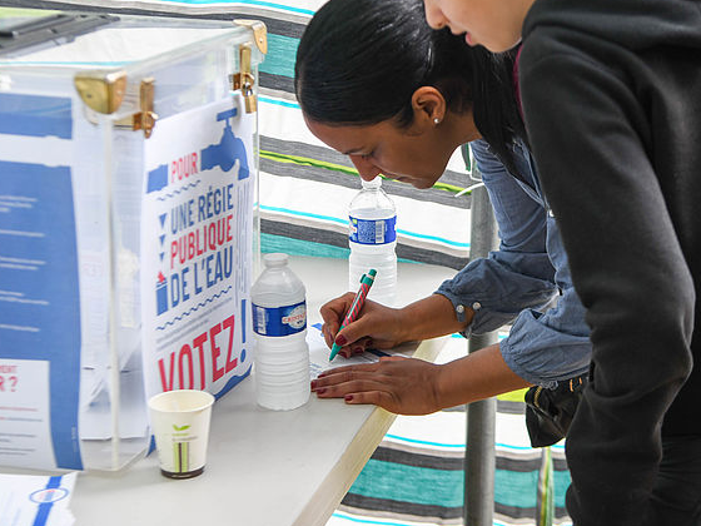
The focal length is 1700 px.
By my estimate, the transparent ballot box near [93, 227] is 1.80 m from the camera.
By my estimate, the white paper cup is 1.83 m from the camera.
By my estimate, the plastic water bottle near [279, 336] is 1.99 m from the camera.
By my estimate, the surface at [680, 297] is 1.59 m from the camera.
By my estimate, the surface at [277, 411] is 2.01 m from the camera.
By my estimate, the surface at [341, 180] is 2.61 m from the camera.
The camera sees the surface at [9, 343] at a depth of 1.83 m.
